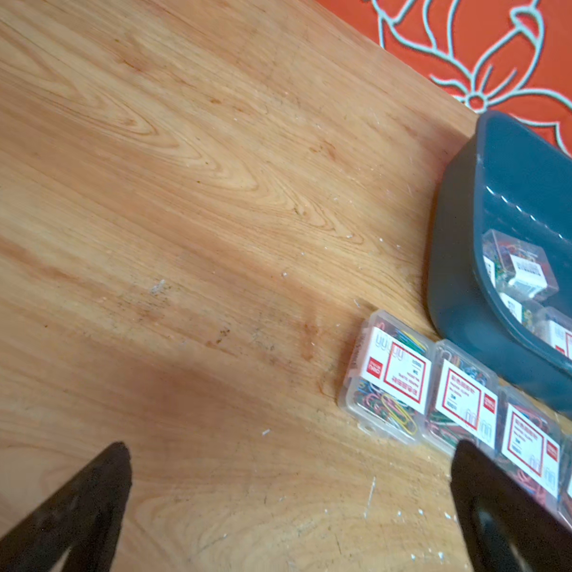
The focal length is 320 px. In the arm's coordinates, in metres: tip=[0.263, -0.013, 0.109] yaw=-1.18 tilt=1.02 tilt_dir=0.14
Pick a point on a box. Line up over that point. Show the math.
Box: at (461, 418)
Spot straight below the gripper: (226, 462)
Error right in the image ≈ 0.145 m
Error up in the image ≈ 0.023 m
Image right, in the arm's axes = (cos(yaw), sin(yaw)) = (cos(-1.18), sin(-1.18)) = (0.381, -0.925)
Image up, in the arm's axes = (-sin(yaw), cos(yaw)) = (0.925, 0.381)
Move = error right × image right + error up × image up = 0.145 × (0.381, -0.925) + 0.023 × (0.925, 0.381) = (0.077, -0.125) m
New position = tip + move = (0.263, -0.013) + (0.077, -0.125) = (0.340, -0.138) m
Distance to move = √(0.077² + (-0.125)²) = 0.147 m
Lined up before the move (within 0.02 m)? 0.147 ≥ 0.02, so no
